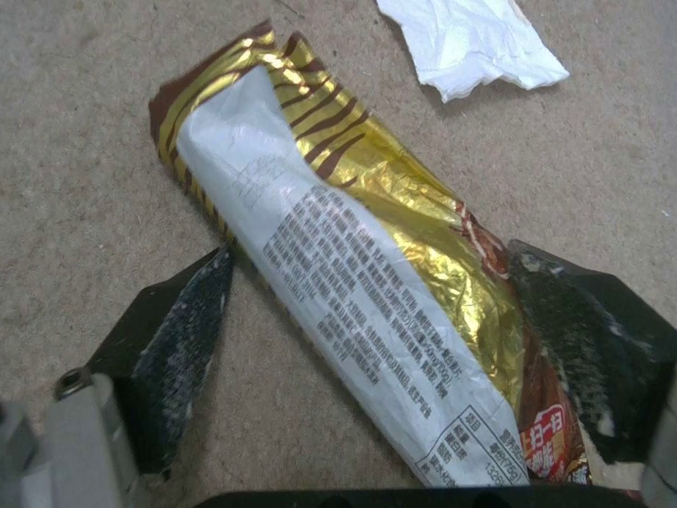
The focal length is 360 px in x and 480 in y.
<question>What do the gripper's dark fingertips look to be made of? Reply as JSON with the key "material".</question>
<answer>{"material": "rubber or plastic"}</answer>
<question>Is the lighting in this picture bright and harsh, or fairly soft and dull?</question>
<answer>The lighting is fairly soft and dull.</answer>
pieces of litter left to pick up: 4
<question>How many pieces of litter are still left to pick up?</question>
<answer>There are 4 pieces of litter left to pick up.</answer>
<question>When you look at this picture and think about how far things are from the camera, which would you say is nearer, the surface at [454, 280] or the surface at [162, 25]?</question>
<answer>The surface at [454, 280]</answer>
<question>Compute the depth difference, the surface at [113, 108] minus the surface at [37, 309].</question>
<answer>2.5 cm</answer>
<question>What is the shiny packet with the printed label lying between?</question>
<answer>It is lying between the two dark fingers of the gripper.</answer>
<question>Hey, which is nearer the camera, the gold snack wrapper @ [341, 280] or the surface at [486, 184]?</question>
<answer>The gold snack wrapper @ [341, 280]</answer>
